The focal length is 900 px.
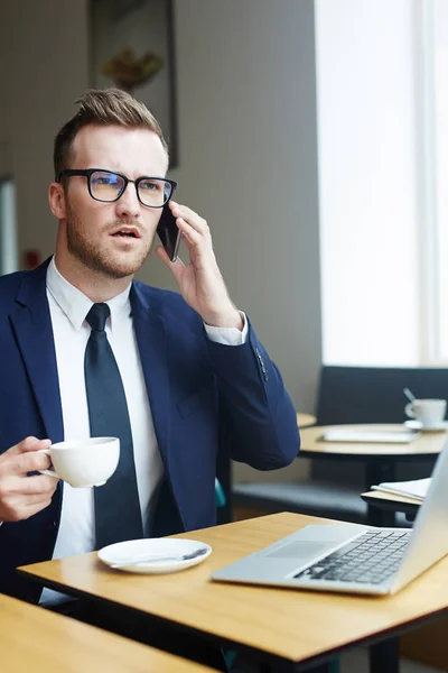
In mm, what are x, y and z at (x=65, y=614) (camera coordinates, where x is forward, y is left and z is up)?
(1435, 253, -443)

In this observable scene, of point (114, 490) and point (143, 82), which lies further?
point (143, 82)

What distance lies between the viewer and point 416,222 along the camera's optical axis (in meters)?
3.99

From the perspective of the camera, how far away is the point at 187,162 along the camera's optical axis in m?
4.88

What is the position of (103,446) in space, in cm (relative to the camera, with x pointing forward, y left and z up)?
(123, 16, -15)

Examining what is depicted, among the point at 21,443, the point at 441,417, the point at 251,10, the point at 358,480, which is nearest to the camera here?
the point at 21,443

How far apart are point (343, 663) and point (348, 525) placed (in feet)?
5.33

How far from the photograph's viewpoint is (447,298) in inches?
155

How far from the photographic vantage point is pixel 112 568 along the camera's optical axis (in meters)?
1.18

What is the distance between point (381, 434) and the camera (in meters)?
2.86

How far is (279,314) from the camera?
4348mm

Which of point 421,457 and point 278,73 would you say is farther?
point 278,73

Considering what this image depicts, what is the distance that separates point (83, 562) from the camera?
1236 millimetres

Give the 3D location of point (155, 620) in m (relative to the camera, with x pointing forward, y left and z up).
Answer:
(1.00, 0.08, -0.32)

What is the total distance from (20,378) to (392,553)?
783 mm

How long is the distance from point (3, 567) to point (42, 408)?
291mm

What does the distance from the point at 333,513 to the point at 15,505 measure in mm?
1995

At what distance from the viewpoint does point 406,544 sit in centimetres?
124

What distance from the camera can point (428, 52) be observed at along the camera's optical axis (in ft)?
12.9

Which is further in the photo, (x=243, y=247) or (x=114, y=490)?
(x=243, y=247)

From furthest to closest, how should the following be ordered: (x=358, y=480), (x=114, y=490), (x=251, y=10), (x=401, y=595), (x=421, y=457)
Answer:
(x=251, y=10) > (x=358, y=480) > (x=421, y=457) > (x=114, y=490) > (x=401, y=595)

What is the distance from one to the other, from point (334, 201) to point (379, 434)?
155 cm

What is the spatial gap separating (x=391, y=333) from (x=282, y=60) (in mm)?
1406
